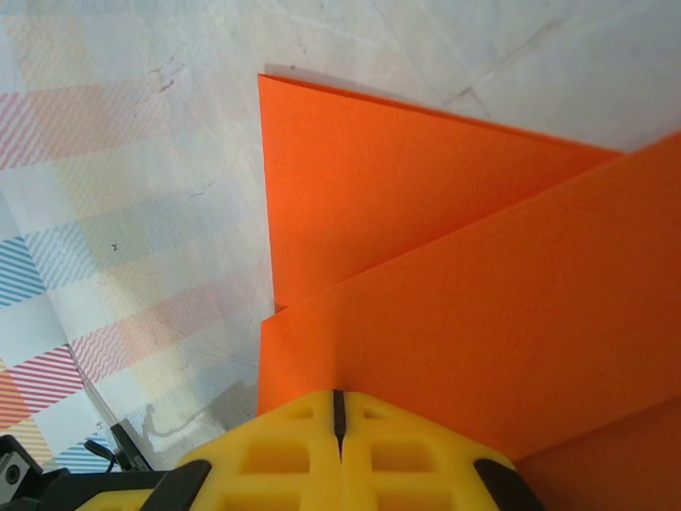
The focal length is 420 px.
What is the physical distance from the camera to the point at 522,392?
0.190 ft

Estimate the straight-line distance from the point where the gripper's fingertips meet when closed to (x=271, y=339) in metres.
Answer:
0.025

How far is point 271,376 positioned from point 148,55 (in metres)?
0.087

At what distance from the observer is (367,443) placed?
6.8 centimetres

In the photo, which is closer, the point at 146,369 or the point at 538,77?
the point at 538,77

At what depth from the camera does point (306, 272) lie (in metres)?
0.086

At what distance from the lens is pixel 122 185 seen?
0.505 feet

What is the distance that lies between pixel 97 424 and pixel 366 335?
76.0 centimetres

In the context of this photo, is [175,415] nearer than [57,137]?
No

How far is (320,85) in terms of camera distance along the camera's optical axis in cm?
6.5

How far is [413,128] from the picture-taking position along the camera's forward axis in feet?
0.182

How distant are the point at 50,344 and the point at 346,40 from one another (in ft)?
2.311

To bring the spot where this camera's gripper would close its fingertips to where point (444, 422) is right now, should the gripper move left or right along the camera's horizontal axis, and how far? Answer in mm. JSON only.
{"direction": "right", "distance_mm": 17}

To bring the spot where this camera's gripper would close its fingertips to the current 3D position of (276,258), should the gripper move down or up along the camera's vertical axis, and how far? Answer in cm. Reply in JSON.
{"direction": "up", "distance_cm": 3.5}

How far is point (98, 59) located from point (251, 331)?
9.6 centimetres

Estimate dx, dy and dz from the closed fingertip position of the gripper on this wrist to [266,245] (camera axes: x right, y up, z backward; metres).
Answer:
(-0.017, 0.038, -0.002)

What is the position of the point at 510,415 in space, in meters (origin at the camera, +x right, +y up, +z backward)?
(0.026, -0.023, -0.061)

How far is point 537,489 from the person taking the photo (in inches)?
2.46

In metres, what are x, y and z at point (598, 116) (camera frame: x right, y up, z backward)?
(0.026, 0.014, -0.041)

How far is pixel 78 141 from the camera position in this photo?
0.576 ft

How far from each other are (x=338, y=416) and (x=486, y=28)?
6.5 centimetres

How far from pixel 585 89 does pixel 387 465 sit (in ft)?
0.204

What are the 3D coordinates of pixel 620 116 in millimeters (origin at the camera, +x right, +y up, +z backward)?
(27, 13, -39)

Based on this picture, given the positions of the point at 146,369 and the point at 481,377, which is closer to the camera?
the point at 481,377

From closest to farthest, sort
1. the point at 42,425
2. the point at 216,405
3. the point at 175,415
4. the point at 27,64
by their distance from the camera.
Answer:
the point at 216,405 → the point at 27,64 → the point at 175,415 → the point at 42,425

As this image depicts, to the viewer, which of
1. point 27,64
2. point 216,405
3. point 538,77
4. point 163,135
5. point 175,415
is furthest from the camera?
point 175,415

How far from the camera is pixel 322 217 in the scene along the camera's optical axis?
0.075 meters
